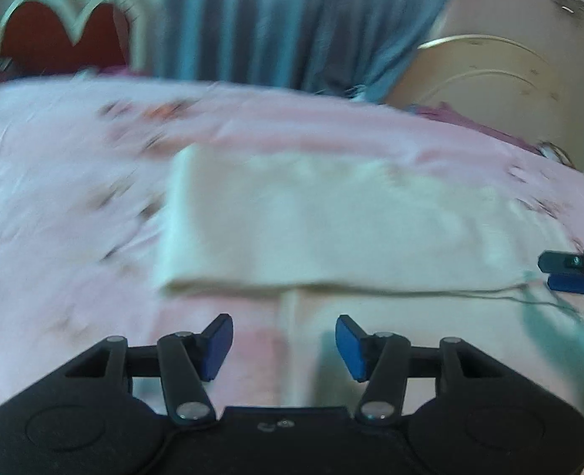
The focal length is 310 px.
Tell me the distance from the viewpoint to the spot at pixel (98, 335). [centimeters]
13.5 centimeters.
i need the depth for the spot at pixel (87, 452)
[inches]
1.5 inches.
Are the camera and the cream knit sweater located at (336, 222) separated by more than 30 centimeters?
Nope.
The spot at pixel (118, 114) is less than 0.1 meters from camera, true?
Nope.
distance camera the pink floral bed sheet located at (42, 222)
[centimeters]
17.9 centimeters.
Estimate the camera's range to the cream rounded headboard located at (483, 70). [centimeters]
130.4 centimeters.
